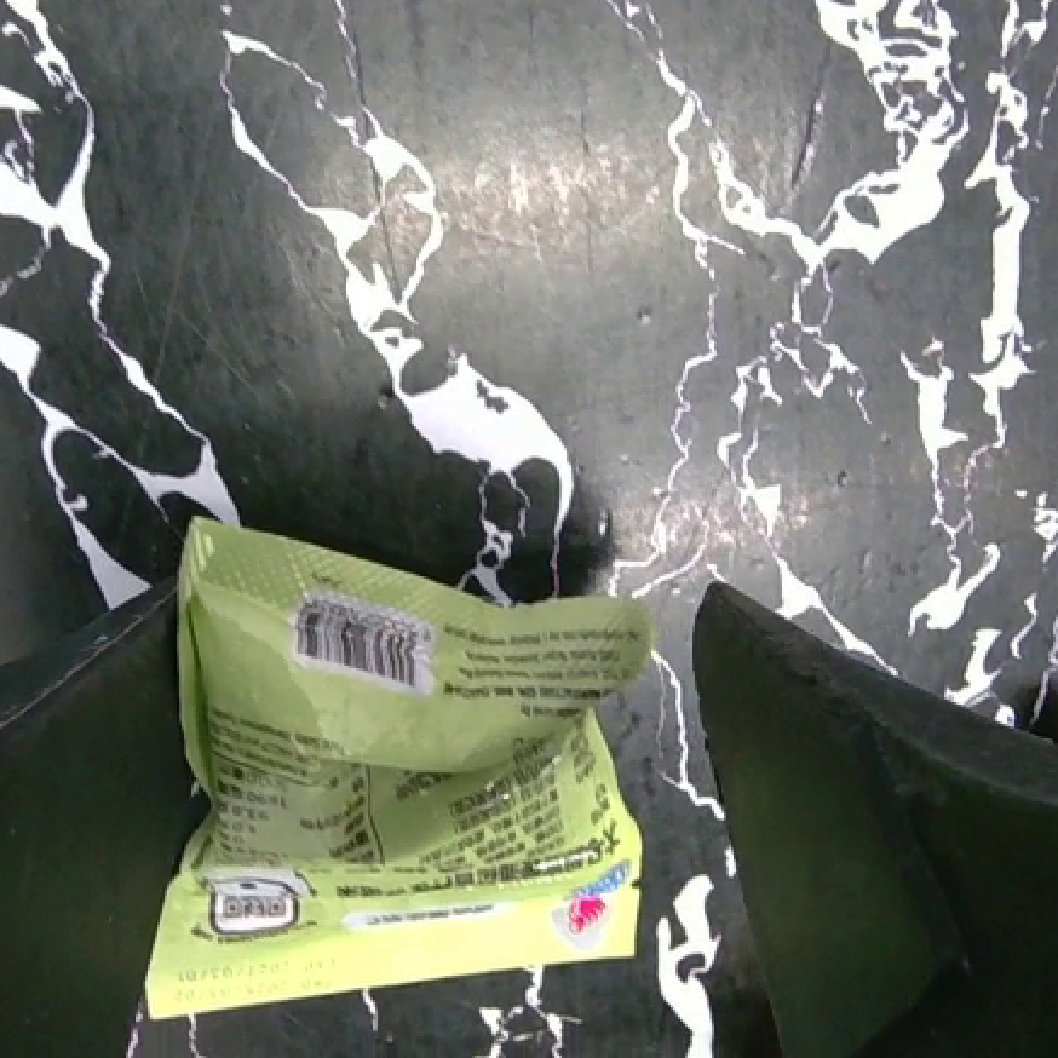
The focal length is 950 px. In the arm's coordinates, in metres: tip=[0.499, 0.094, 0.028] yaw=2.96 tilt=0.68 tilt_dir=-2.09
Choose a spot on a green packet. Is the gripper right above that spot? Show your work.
Green packet: pixel (398, 754)
Spot straight below the gripper: (452, 604)
Gap right in the picture ≈ -0.013 m
Gap up in the picture ≈ -0.013 m
Picture right, in the arm's axes = (cos(yaw), sin(yaw)) = (cos(2.96), sin(2.96)) = (-0.984, 0.181)
Picture up, in the arm's axes = (-sin(yaw), cos(yaw)) = (-0.181, -0.984)
Move = gap right × picture right + gap up × picture up = -0.013 × (-0.984, 0.181) + (-0.013) × (-0.181, -0.984) = (0.015, 0.010) m
Target = tip + move = (0.499, 0.094) + (0.015, 0.010) = (0.514, 0.104) m
Distance to move = √(0.015² + 0.010²) = 0.018 m
Lined up (within 0.02 m)? 0.018 < 0.02, so yes
